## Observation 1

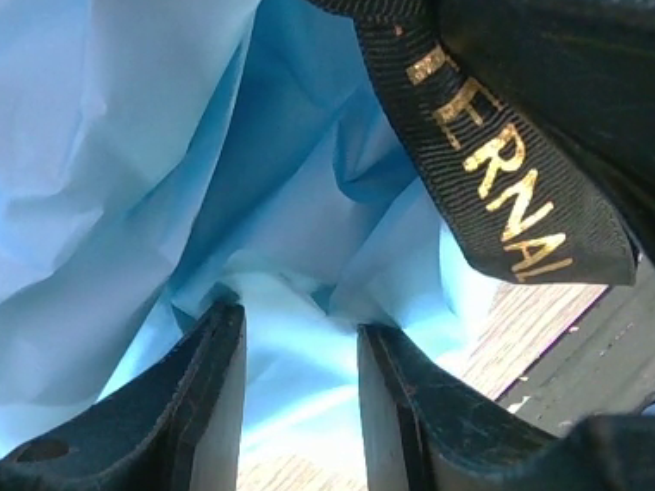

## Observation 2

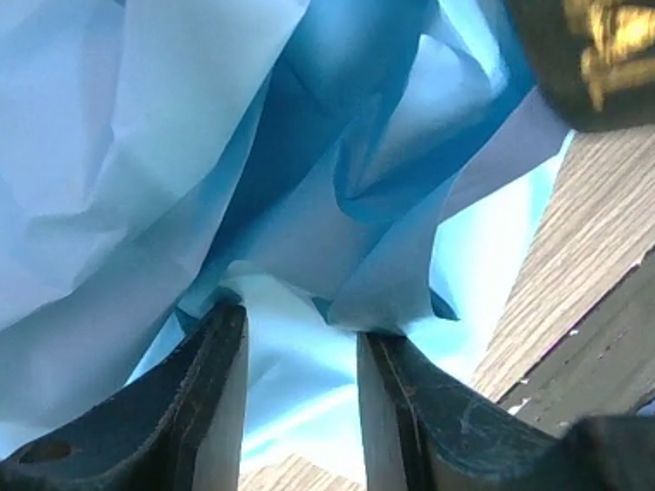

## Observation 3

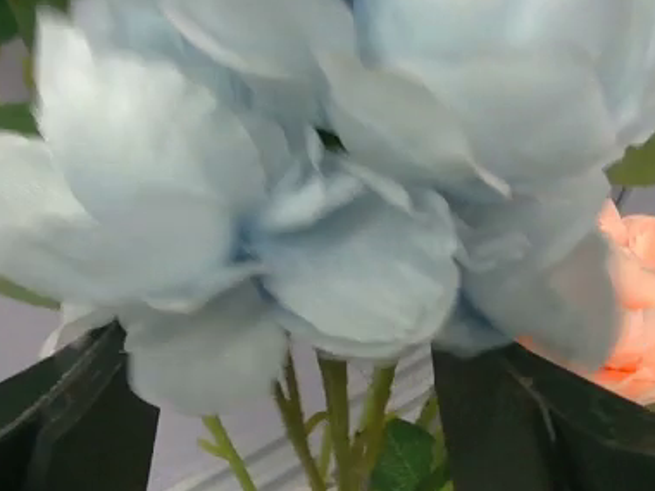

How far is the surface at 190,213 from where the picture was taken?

around 90mm

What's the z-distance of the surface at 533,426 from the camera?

around 95mm

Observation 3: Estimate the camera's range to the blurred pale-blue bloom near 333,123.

around 90mm

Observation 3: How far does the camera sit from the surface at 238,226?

around 94mm

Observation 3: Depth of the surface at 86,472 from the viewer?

around 105mm

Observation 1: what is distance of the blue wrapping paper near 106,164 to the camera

around 87mm

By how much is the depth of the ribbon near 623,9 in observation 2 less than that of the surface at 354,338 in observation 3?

23mm

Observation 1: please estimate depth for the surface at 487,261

around 100mm

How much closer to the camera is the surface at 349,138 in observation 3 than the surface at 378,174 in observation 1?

24mm

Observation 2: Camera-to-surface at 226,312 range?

around 136mm

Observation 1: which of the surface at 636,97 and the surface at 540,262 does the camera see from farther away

the surface at 540,262

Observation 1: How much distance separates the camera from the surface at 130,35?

around 79mm

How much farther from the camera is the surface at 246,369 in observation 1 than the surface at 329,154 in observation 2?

41mm

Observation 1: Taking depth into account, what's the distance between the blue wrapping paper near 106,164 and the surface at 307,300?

around 54mm

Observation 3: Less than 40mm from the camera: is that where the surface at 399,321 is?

no

